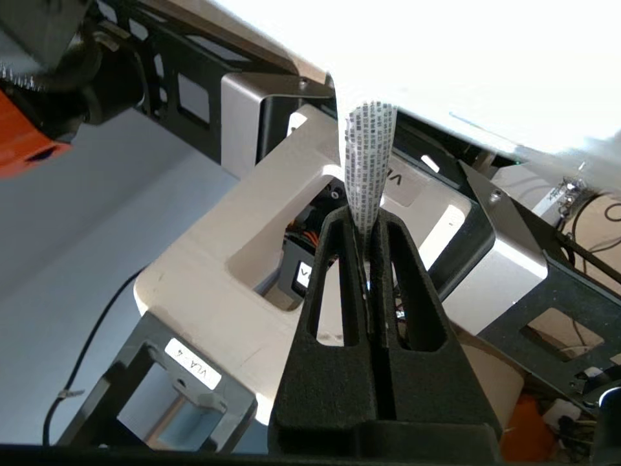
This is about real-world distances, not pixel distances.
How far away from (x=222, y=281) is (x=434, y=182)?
0.218 m

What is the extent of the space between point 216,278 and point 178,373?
67 millimetres

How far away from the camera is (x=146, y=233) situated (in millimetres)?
1036

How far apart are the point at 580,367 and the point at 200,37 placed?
528 millimetres

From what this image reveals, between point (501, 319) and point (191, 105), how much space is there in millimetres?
432

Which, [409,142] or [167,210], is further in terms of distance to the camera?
[167,210]

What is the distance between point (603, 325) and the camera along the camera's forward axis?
0.361 metres

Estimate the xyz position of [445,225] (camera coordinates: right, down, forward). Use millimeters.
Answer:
(124, -7, 379)

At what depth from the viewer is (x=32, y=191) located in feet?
2.814

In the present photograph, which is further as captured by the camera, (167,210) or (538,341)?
(167,210)

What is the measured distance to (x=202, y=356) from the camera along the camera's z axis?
267 millimetres

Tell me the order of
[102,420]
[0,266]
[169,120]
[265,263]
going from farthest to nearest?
[0,266] > [169,120] > [265,263] > [102,420]

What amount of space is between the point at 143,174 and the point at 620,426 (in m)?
0.984

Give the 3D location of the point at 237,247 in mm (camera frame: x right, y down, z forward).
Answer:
(-54, 11, 315)

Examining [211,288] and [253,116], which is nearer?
[211,288]

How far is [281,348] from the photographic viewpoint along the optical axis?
0.900ft

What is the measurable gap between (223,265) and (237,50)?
278 mm

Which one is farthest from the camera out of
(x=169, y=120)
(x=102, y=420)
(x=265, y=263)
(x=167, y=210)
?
(x=167, y=210)

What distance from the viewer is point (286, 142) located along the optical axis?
1.292 feet

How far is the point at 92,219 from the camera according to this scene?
95.1cm

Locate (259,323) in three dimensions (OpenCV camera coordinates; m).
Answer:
(-0.034, 0.061, 0.283)

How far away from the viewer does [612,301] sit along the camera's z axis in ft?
1.131

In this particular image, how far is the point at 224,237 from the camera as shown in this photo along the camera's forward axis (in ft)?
1.048
